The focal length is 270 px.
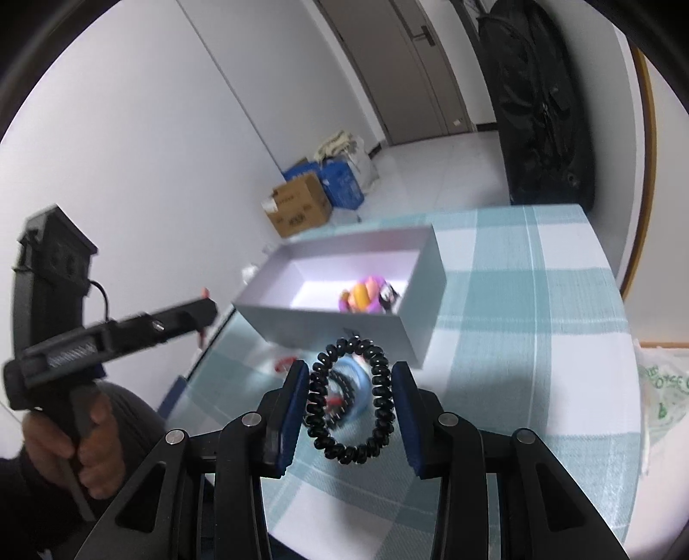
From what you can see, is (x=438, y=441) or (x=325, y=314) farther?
(x=325, y=314)

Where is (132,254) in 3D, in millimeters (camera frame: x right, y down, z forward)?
(-821, -167, 740)

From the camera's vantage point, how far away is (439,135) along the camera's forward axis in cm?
201.4

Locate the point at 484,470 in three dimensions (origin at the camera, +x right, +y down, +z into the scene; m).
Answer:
(0.034, 0.044, 0.051)

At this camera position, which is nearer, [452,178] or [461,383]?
[461,383]

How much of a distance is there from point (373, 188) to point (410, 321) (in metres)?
1.636

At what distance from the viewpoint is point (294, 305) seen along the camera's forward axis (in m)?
0.312

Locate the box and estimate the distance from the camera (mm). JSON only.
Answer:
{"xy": [426, 292], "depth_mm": 188}

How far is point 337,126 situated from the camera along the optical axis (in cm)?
173.5

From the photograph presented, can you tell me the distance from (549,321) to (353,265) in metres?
0.195

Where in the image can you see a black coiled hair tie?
(352, 398)

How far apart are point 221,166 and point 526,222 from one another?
1.234m

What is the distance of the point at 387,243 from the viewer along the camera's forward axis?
0.235 metres

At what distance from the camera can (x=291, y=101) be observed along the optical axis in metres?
1.326

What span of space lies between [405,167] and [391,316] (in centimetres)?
186.7

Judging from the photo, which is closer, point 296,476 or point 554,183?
point 296,476

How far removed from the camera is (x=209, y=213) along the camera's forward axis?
1.009m

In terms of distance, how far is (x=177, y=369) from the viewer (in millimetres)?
910

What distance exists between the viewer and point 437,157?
1652mm
